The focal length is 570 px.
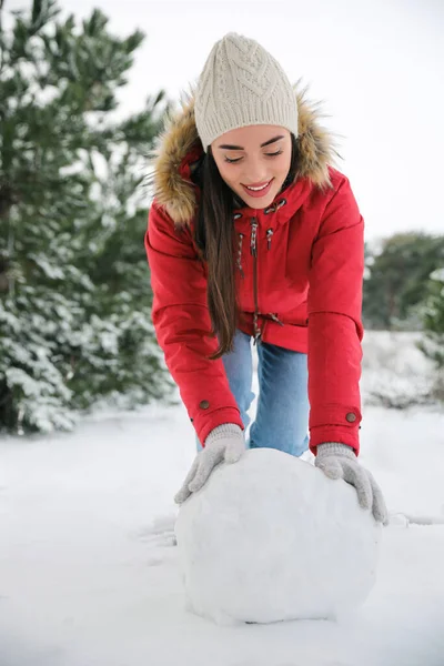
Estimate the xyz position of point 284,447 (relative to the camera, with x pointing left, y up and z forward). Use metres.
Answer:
(-0.24, -0.43, 2.14)

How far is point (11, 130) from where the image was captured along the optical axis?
10.8ft

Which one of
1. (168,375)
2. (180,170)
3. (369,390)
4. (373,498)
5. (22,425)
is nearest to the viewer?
(373,498)

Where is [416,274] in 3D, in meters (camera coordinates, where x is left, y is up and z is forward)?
(-3.60, 1.08, 10.52)

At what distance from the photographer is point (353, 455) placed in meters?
1.39

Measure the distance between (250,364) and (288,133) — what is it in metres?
0.83

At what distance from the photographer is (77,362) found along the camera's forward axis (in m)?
3.69

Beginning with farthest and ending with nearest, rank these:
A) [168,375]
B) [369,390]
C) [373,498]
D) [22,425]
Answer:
[369,390], [168,375], [22,425], [373,498]

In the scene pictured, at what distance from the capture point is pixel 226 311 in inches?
63.2

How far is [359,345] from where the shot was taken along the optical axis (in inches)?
61.8

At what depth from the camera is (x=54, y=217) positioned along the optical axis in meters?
3.61

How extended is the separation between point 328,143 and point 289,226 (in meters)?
0.25

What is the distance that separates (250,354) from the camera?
202 centimetres

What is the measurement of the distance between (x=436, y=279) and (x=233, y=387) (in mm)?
3641

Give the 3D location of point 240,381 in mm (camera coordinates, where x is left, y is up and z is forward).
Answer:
(-63, -166, 1962)

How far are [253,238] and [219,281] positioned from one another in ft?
0.60

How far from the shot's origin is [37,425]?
3.27 metres

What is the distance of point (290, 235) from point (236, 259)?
0.56ft

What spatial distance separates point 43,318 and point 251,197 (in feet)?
7.56

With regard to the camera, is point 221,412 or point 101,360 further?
point 101,360

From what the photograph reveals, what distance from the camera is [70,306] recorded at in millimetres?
3549

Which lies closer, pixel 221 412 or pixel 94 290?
pixel 221 412
